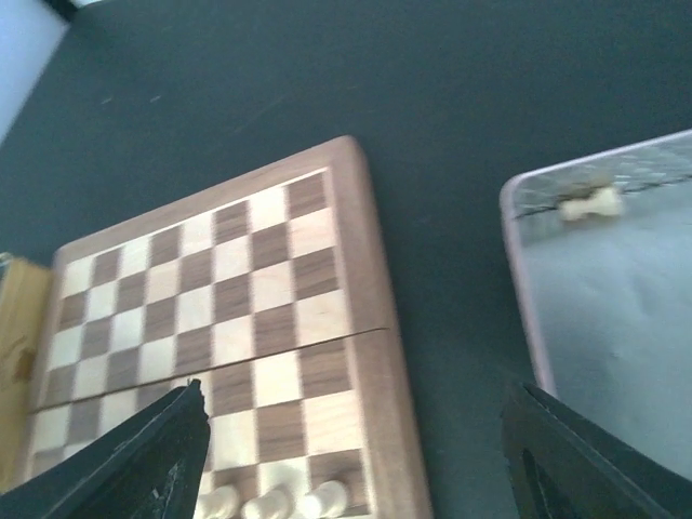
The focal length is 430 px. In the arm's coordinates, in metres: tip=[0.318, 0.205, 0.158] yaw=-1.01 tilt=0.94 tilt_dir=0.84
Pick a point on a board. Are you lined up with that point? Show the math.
Board: pixel (245, 287)
Where the gripper would land if lowered straight down: (452, 435)
Error right in the image ≈ -0.122 m
Error up in the image ≈ 0.092 m
Image right, in the arm's axes = (cos(yaw), sin(yaw)) = (cos(-1.01), sin(-1.01)) = (0.532, -0.847)
Image up, in the arm's axes = (-sin(yaw), cos(yaw)) = (0.847, 0.532)
Move = error right * image right + error up * image up = -0.122 * (0.532, -0.847) + 0.092 * (0.847, 0.532) = (0.013, 0.152) m
Goal = tip + move = (0.318, 0.205) + (0.013, 0.152) = (0.331, 0.357) m
Distance to move = sqrt(0.013^2 + 0.152^2) = 0.153 m
Lined up (within 0.02 m)? 0.153 >= 0.02, so no
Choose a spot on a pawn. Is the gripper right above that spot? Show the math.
Pawn: pixel (328, 502)
Where the gripper would land if lowered straight down: (452, 435)
Error right in the image ≈ -0.053 m
Error up in the image ≈ -0.029 m
Image right, in the arm's axes = (cos(yaw), sin(yaw)) = (cos(-1.01), sin(-1.01)) = (0.532, -0.847)
Image up, in the arm's axes = (-sin(yaw), cos(yaw)) = (0.847, 0.532)
Move = error right * image right + error up * image up = -0.053 * (0.532, -0.847) + (-0.029) * (0.847, 0.532) = (-0.053, 0.029) m
Goal = tip + move = (0.318, 0.205) + (-0.053, 0.029) = (0.265, 0.234) m
Distance to move = sqrt((-0.053)^2 + 0.029^2) = 0.060 m
Lined up (within 0.02 m)? 0.060 >= 0.02, so no
